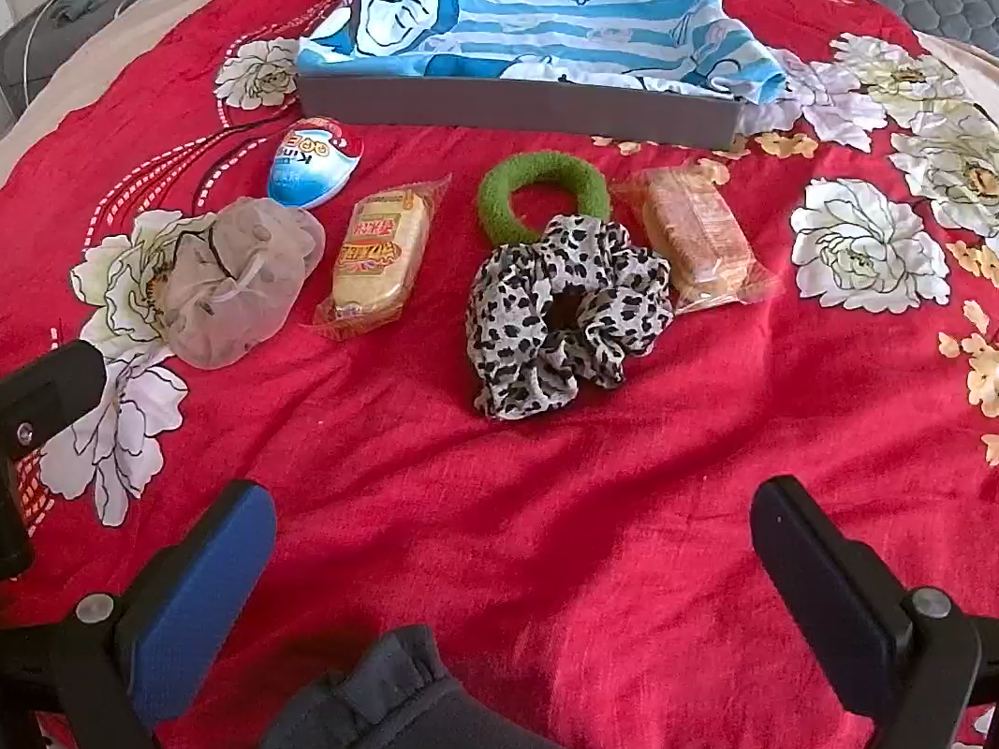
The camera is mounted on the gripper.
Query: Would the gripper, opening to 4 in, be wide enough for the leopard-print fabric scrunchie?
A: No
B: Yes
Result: B
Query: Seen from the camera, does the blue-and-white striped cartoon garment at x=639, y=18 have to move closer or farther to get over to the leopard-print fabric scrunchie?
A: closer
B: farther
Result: A
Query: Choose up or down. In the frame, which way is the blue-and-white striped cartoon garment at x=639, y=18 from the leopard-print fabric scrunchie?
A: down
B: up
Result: B
